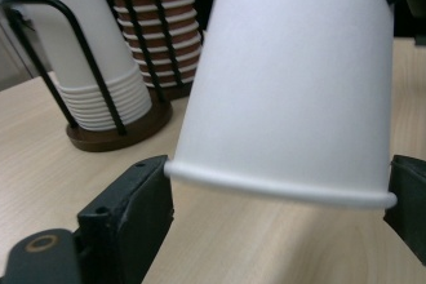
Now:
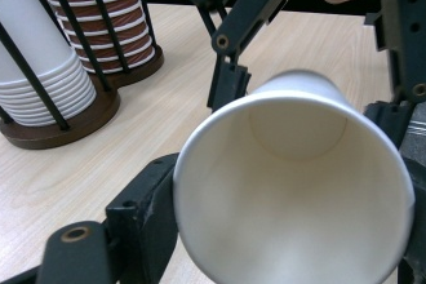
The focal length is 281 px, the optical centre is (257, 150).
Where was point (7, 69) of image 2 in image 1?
[80, 75]
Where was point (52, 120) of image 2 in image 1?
[112, 125]
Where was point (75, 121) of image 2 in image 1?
[132, 128]
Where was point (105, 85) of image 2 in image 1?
[160, 97]
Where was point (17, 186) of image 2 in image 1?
[76, 183]
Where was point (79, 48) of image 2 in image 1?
[140, 63]
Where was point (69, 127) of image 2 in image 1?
[126, 132]
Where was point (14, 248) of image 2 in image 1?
hidden
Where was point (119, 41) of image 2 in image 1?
[176, 58]
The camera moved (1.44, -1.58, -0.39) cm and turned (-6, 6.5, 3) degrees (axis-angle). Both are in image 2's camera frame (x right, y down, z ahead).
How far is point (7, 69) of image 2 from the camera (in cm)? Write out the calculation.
Same point in image 1: (80, 75)
Lens distortion: small
Without the rotation = (80, 75) rotated by (6, -6.5, -3) degrees = (19, 46)
Shift in y = 46 − 69 = -23 px
Pixels from centre = 46 − 150 = -104 px
Depth = (focal length × move down − pixels from centre × move ahead) ÷ shift = (281 × (-1.58) − (-104) × (-0.39)) ÷ (-23) = (-443.98 − 40.56) ÷ (-23) = -484.54 ÷ (-23) = 21.1 cm
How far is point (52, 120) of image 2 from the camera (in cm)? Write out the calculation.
Same point in image 1: (112, 125)
Lens distortion: small
Without the rotation = (112, 125) rotated by (6, -6.5, -3) degrees = (64, 101)
Shift in y = 101 − 120 = -19 px
Pixels from centre = 101 − 150 = -49 px
Depth = (focal length × move down − pixels from centre × move ahead) ÷ shift = (281 × (-1.58) − (-49) × (-0.39)) ÷ (-19) = (-443.98 − 19.11) ÷ (-19) = -463.09 ÷ (-19) = 24.4 cm
